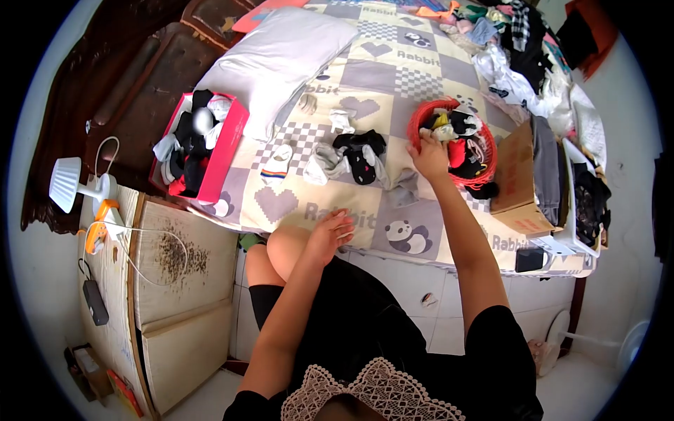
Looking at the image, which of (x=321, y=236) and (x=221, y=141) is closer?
(x=321, y=236)

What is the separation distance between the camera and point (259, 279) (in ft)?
1.671

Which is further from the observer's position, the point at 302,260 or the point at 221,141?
the point at 221,141

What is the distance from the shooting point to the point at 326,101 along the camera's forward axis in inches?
25.43

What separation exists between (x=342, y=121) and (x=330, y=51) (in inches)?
13.34

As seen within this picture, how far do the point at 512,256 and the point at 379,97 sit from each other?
27.41 inches

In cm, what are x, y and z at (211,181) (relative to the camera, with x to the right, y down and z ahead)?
(-33.8, -6.9, 50.2)

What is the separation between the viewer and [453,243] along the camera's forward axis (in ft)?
1.228

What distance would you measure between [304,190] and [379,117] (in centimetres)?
33.0

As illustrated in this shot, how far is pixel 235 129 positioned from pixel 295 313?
0.506 m

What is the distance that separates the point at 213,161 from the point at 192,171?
64mm

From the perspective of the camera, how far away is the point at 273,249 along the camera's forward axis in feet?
1.588

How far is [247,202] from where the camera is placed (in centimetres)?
57.5

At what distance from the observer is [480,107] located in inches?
25.31

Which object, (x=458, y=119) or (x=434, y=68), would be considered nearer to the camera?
(x=458, y=119)

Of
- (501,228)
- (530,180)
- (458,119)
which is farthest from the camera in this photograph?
(501,228)

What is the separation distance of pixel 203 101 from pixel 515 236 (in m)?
1.061

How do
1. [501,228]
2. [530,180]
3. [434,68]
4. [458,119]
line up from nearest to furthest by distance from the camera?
[530,180], [458,119], [501,228], [434,68]

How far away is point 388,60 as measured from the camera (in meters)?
0.687

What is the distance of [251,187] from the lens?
0.574 metres

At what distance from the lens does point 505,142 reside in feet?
1.849

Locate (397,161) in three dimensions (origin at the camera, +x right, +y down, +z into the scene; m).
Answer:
(0.170, -0.135, 0.598)

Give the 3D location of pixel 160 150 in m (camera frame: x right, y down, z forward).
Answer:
(-0.489, -0.158, 0.432)
